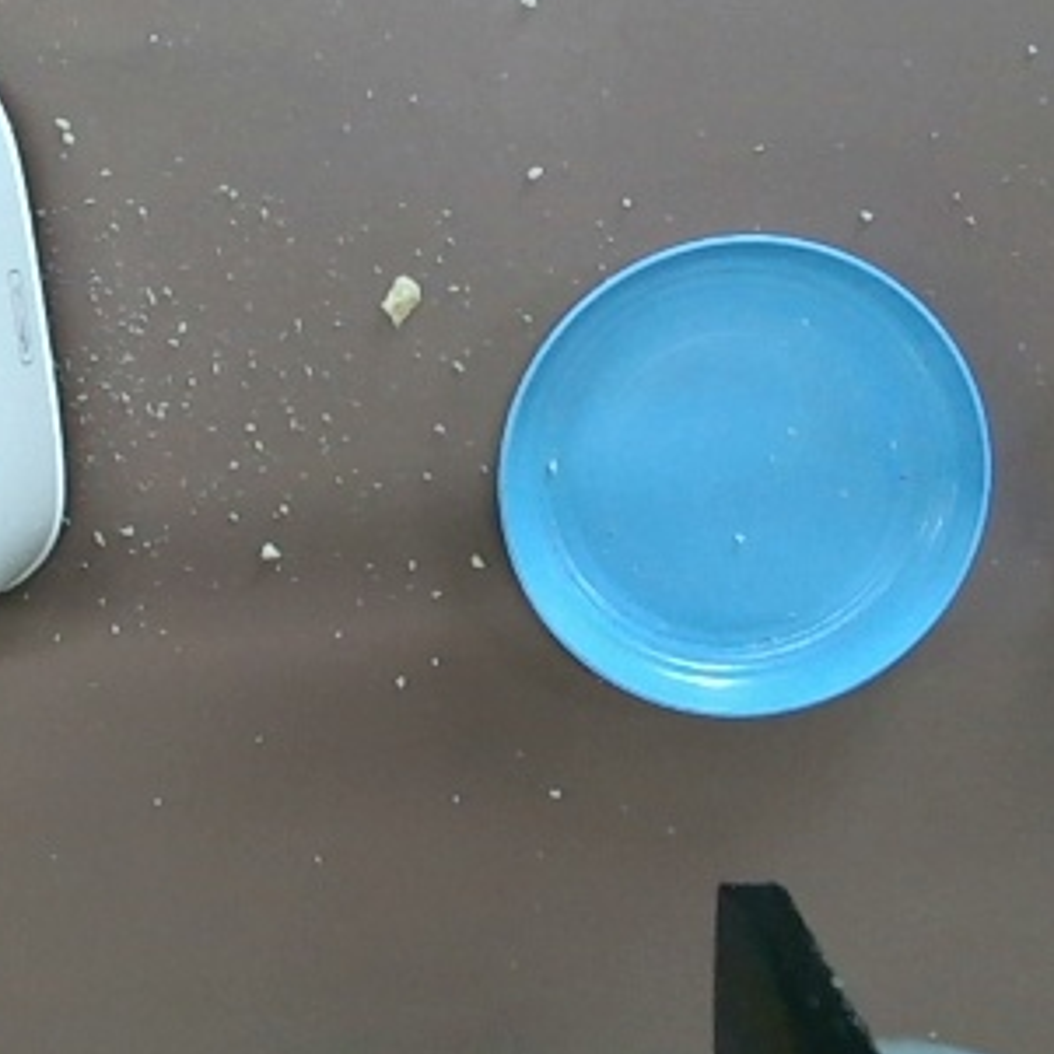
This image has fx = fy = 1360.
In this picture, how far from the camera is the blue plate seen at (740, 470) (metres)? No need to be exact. about 0.56 metres
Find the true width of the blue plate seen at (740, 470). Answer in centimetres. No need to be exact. about 20 centimetres
